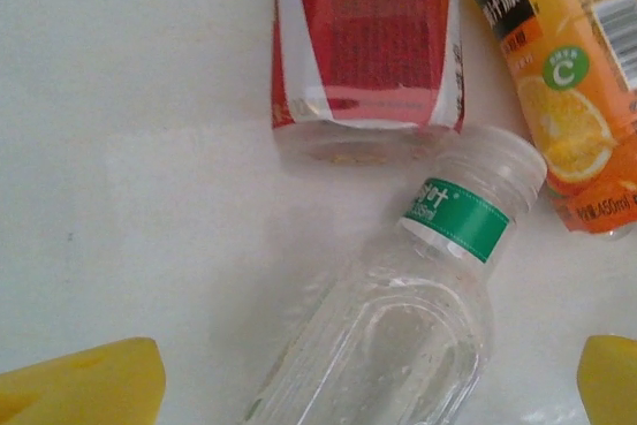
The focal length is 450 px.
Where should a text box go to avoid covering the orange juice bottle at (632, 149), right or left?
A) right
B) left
B
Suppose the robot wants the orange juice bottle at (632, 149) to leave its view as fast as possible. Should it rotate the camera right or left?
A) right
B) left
B
